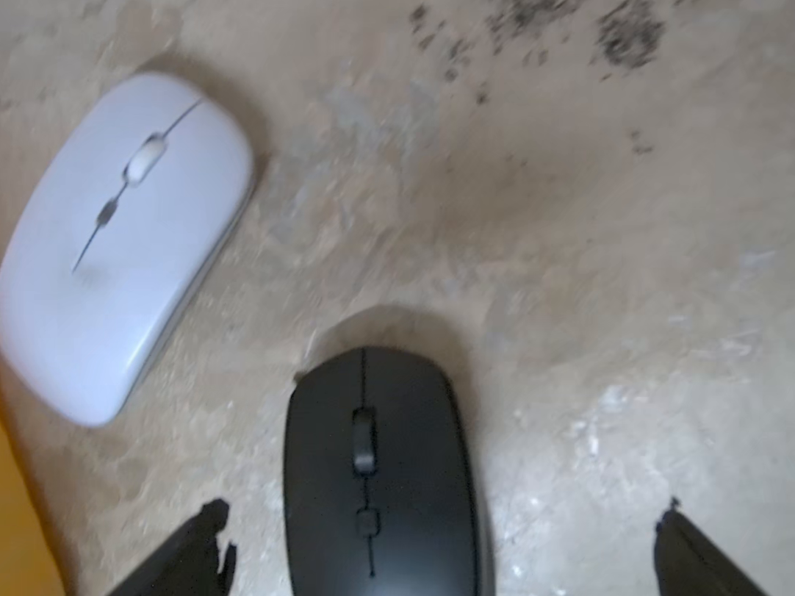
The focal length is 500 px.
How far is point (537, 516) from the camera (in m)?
0.158
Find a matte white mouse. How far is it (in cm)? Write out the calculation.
Position in the image: (142, 192)
Edge pixels: (28, 386), (202, 94)
Size in pixels = √((202 - 28)² + (386 - 94)²) = 340 px
Physical size ≈ 10.5 cm
Distance from the camera = focal length × physical size / size in pixels = 500 × 10.5 / 340 = 15.4 cm
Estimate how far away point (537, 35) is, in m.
0.151
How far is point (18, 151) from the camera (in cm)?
17.7
